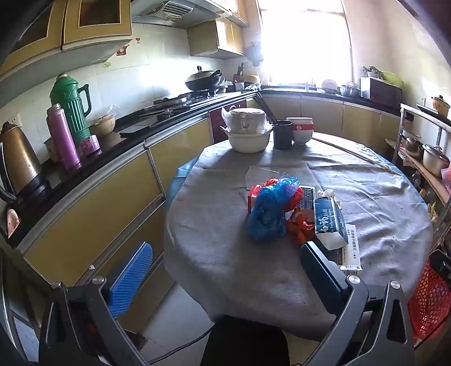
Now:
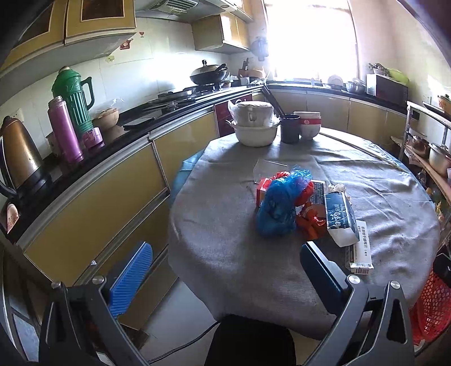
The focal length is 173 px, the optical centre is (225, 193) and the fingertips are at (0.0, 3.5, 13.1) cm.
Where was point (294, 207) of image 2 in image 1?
[283, 213]
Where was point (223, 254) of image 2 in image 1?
[217, 258]
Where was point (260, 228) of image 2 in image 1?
[251, 233]
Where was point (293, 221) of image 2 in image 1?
[282, 226]
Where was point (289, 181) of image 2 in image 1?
[277, 188]
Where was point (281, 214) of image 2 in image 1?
[270, 220]
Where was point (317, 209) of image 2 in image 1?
[306, 214]
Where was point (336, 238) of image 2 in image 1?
[325, 242]
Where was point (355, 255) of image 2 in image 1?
[344, 258]
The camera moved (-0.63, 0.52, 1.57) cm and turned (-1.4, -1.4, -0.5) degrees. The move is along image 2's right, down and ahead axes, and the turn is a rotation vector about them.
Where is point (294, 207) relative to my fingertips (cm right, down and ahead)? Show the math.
Match in image 1: (283, 213)
Lens distortion: small
Without the rotation = (283, 213) rotated by (1.4, 1.4, 0.5) degrees = (287, 209)
Shift in x = 287 - 294 = -7 px, too small to triangulate
Depth by eye ≈ 27.1 cm
Right of the camera ≈ 11.5 cm
Down from the camera ≈ 2.4 cm
From the fingertips = (right, down, depth) - fingertips = (11.5, 2.4, 27.1) - (0.0, 3.5, 13.1) = (11.5, -1.1, 14.0) cm
Between the fingers? no
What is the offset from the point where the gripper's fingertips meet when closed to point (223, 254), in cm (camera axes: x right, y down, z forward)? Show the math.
Match in image 1: (217, 258)
Lens distortion: small
Without the rotation = (217, 258) rotated by (1.4, 1.4, 0.5) degrees = (221, 253)
Shift in x = 221 - 223 = -2 px, too small to triangulate
Depth by eye ≈ 27.9 cm
Right of the camera ≈ -0.2 cm
Down from the camera ≈ 10.2 cm
From the fingertips = (right, down, depth) - fingertips = (-0.2, 10.2, 27.9) - (0.0, 3.5, 13.1) = (-0.2, 6.7, 14.8) cm
Between the fingers? no
